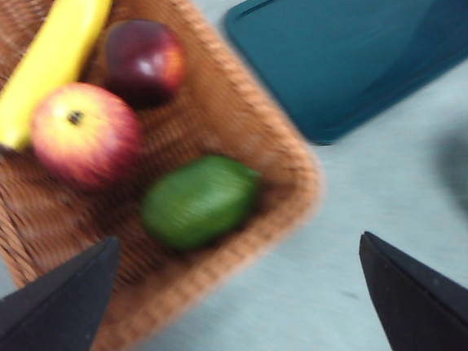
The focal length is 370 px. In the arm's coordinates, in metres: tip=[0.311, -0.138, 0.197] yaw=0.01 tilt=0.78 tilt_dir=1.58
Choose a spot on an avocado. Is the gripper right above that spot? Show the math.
Avocado: at (198, 201)
Going straight down, the gripper lands at: (244, 289)
Error right in the picture ≈ -0.030 m
Error up in the picture ≈ 0.049 m
Picture right, in the arm's axes = (cos(yaw), sin(yaw)) = (cos(0.01), sin(0.01)) = (1.000, 0.010)
Picture up, in the arm's axes = (-sin(yaw), cos(yaw)) = (-0.010, 1.000)
Move = error right × picture right + error up × picture up = -0.030 × (1.000, 0.010) + 0.049 × (-0.010, 1.000) = (-0.030, 0.049) m
New position = tip + move = (0.311, -0.138) + (-0.030, 0.049) = (0.281, -0.089) m
Distance to move = √((-0.030)² + 0.049²) = 0.057 m
Lined up (within 0.02 m)? 0.057 ≥ 0.02, so no
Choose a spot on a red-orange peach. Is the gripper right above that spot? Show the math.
Red-orange peach: at (84, 132)
Going straight down, the gripper lands at: (244, 289)
Error right in the picture ≈ -0.105 m
Error up in the picture ≈ 0.092 m
Picture right, in the arm's axes = (cos(yaw), sin(yaw)) = (cos(0.01), sin(0.01)) = (1.000, 0.010)
Picture up, in the arm's axes = (-sin(yaw), cos(yaw)) = (-0.010, 1.000)
Move = error right × picture right + error up × picture up = -0.105 × (1.000, 0.010) + 0.092 × (-0.010, 1.000) = (-0.106, 0.091) m
New position = tip + move = (0.311, -0.138) + (-0.106, 0.091) = (0.205, -0.047) m
Distance to move = √((-0.106)² + 0.091²) = 0.140 m
Lined up (within 0.02 m)? 0.140 ≥ 0.02, so no
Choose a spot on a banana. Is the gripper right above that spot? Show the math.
Banana: at (56, 45)
Going straight down, the gripper lands at: (244, 289)
Error right in the picture ≈ -0.147 m
Error up in the picture ≈ 0.179 m
Picture right, in the arm's axes = (cos(yaw), sin(yaw)) = (cos(0.01), sin(0.01)) = (1.000, 0.010)
Picture up, in the arm's axes = (-sin(yaw), cos(yaw)) = (-0.010, 1.000)
Move = error right × picture right + error up × picture up = -0.147 × (1.000, 0.010) + 0.179 × (-0.010, 1.000) = (-0.149, 0.178) m
New position = tip + move = (0.311, -0.138) + (-0.149, 0.178) = (0.162, 0.040) m
Distance to move = √((-0.149)² + 0.178²) = 0.232 m
Lined up (within 0.02 m)? 0.232 ≥ 0.02, so no
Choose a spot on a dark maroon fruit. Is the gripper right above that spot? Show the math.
Dark maroon fruit: at (143, 59)
Going straight down, the gripper lands at: (244, 289)
Error right in the picture ≈ -0.074 m
Error up in the picture ≈ 0.158 m
Picture right, in the arm's axes = (cos(yaw), sin(yaw)) = (cos(0.01), sin(0.01)) = (1.000, 0.010)
Picture up, in the arm's axes = (-sin(yaw), cos(yaw)) = (-0.010, 1.000)
Move = error right × picture right + error up × picture up = -0.074 × (1.000, 0.010) + 0.158 × (-0.010, 1.000) = (-0.076, 0.157) m
New position = tip + move = (0.311, -0.138) + (-0.076, 0.157) = (0.235, 0.019) m
Distance to move = √((-0.076)² + 0.157²) = 0.174 m
Lined up (within 0.02 m)? 0.174 ≥ 0.02, so no
